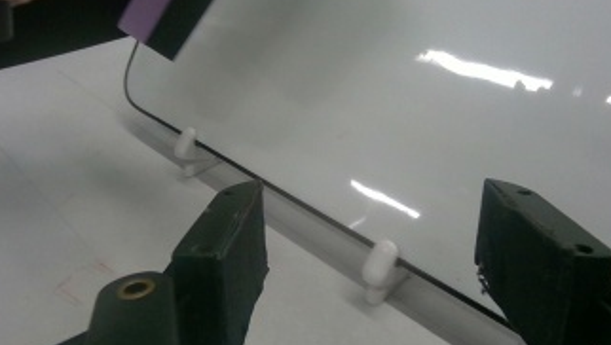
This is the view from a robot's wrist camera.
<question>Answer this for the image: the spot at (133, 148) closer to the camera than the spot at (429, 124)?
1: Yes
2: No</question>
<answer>2: No</answer>
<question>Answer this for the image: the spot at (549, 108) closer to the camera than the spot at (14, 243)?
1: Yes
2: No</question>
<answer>1: Yes</answer>
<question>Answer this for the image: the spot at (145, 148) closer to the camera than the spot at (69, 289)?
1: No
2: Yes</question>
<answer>1: No</answer>
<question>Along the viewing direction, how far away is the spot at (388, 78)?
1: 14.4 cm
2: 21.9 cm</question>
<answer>2: 21.9 cm</answer>
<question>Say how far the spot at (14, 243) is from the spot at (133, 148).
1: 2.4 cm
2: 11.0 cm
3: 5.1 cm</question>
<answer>2: 11.0 cm</answer>
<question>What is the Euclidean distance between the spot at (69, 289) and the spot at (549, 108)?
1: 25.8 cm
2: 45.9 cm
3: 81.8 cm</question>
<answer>1: 25.8 cm</answer>
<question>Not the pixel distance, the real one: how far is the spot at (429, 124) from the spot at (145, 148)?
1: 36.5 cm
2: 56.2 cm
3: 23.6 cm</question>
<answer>3: 23.6 cm</answer>
